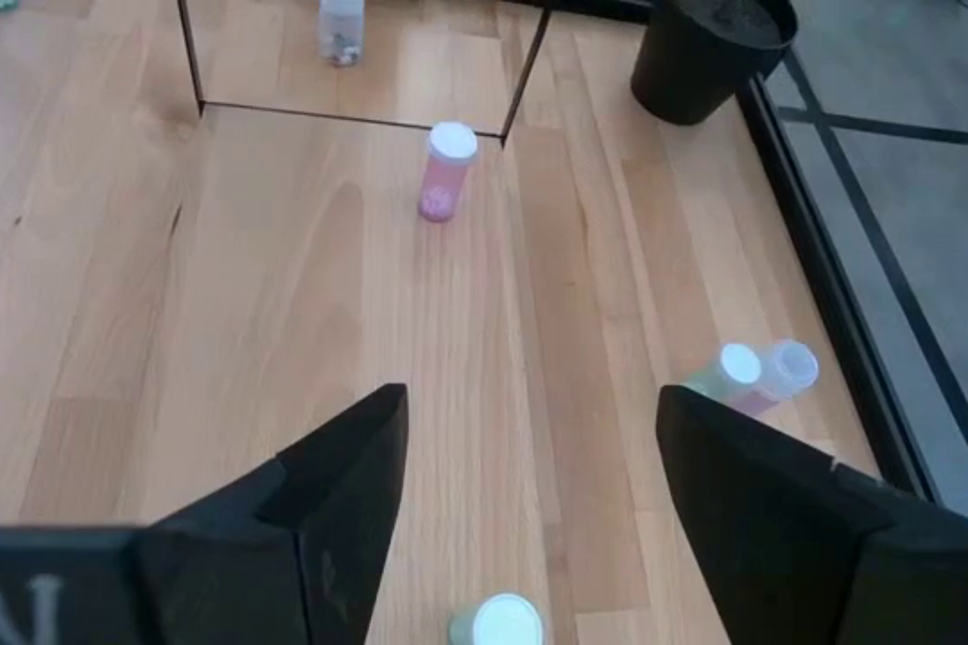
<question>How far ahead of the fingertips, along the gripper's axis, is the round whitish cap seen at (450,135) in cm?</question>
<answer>Still 23.7cm.</answer>
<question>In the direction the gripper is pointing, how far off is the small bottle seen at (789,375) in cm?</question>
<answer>I'd say 22.5cm.</answer>
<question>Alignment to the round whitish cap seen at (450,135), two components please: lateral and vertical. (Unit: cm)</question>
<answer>About 2.6cm left and 3.9cm up.</answer>
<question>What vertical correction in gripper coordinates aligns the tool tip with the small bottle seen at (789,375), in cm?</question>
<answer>Move 10.2cm down.</answer>
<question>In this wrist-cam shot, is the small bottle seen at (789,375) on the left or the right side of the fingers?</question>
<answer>Right!</answer>
